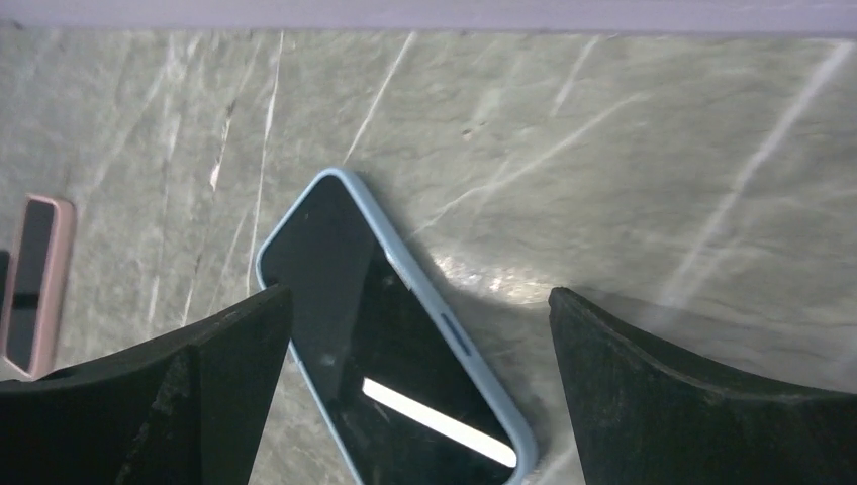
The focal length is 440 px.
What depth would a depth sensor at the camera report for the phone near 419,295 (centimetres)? About 17.0 cm.
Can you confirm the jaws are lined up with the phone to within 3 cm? yes
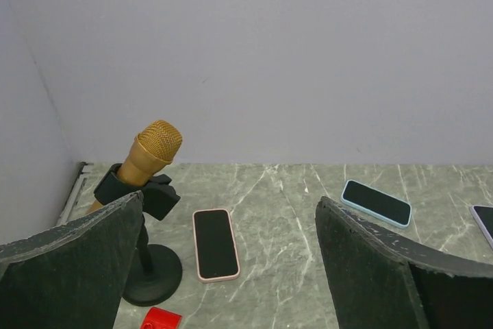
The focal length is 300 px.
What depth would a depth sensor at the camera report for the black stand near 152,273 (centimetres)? About 50.4 cm.
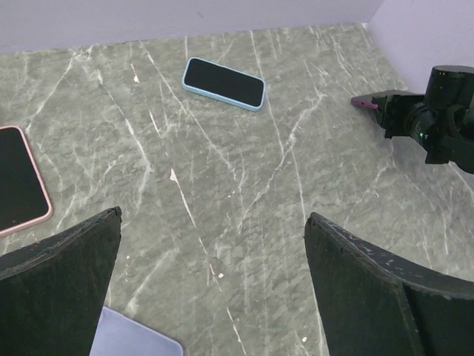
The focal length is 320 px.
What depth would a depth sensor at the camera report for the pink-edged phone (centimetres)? About 41.3 cm.
